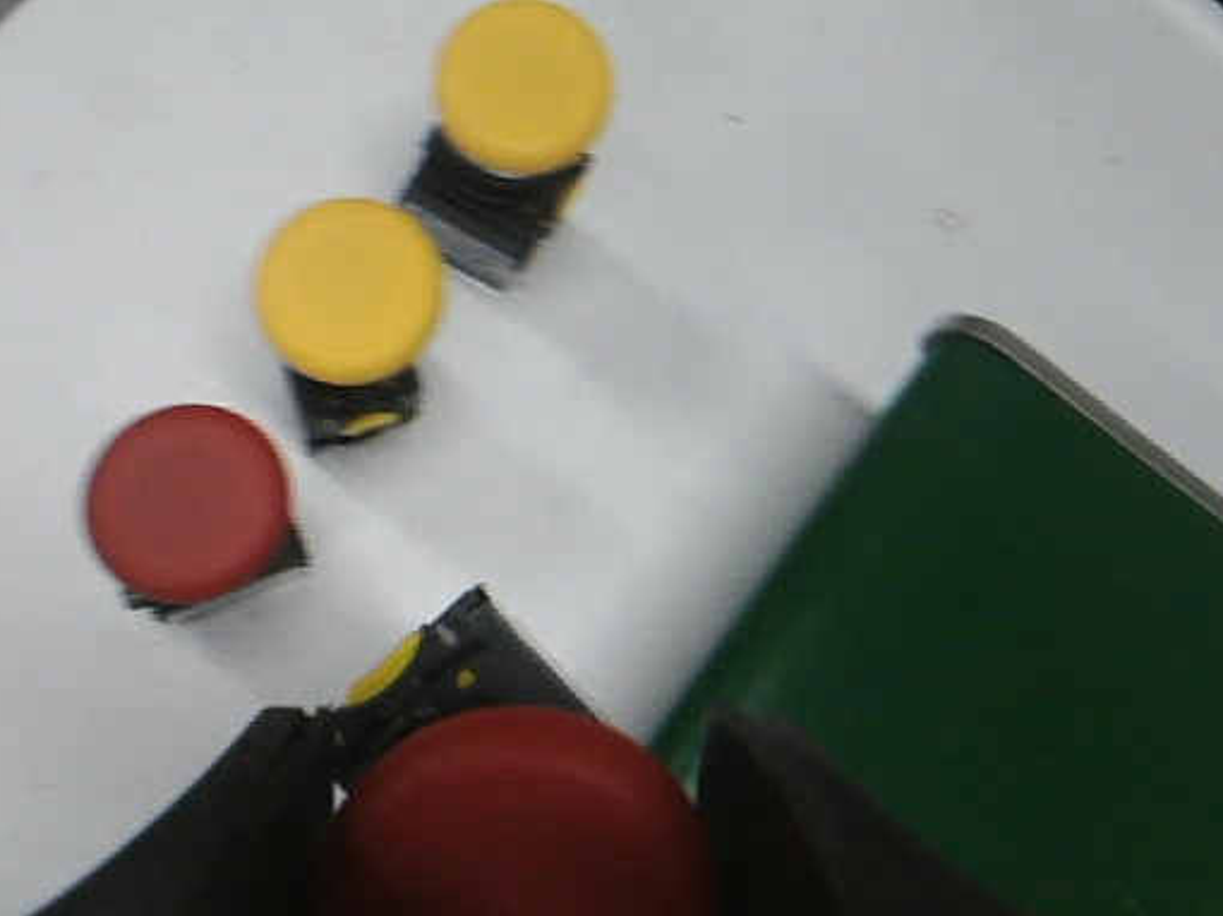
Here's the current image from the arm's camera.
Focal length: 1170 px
Query: where is the yellow button at (351, 279) relative to the red button at (190, 487) in camera left/right, up/down, forward/back terms?
Result: right 3 centimeters; up 4 centimeters; forward 1 centimeter
Query: Is the red button at (190, 487) wider than a width of 2 centimeters? Return a boolean.
Result: true
Query: With fingers that open to 2 centimeters, is the yellow button at (351, 279) too wide for the gripper to close around it? Return a boolean.
Result: true
